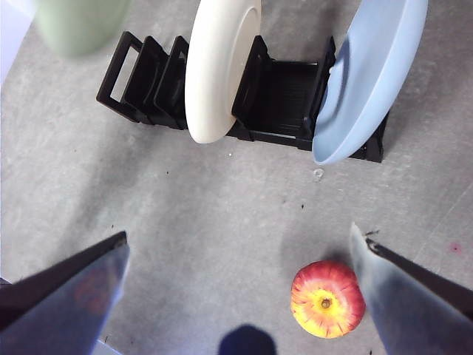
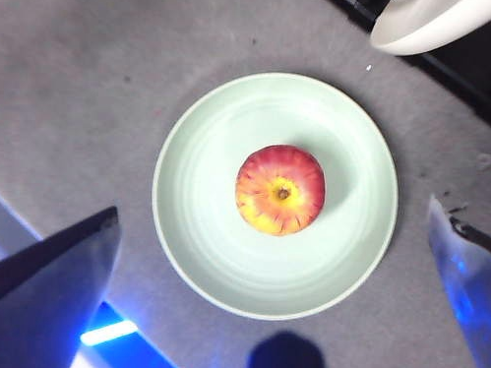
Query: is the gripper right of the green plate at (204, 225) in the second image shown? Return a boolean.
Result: True
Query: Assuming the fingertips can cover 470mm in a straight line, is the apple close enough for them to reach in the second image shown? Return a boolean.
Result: True
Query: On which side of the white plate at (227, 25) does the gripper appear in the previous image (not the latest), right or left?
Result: right
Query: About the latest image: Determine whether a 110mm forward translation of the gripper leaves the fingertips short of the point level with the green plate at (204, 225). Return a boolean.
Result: True
